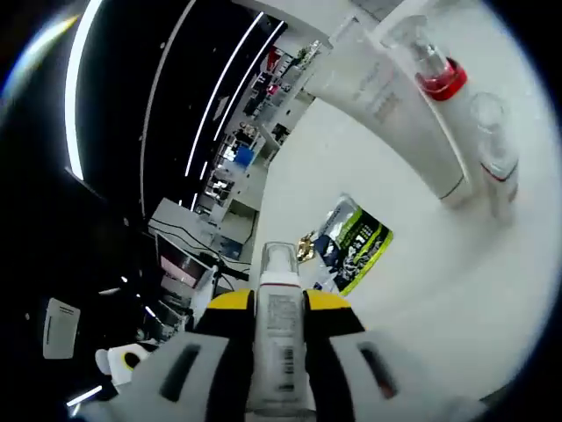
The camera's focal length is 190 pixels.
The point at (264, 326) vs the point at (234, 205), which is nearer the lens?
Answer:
point at (264, 326)
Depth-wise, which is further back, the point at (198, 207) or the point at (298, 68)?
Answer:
point at (198, 207)
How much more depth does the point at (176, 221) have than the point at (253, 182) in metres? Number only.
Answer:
1.14
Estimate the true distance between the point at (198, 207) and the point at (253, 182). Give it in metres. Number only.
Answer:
3.33
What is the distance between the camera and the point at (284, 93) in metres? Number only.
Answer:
3.71
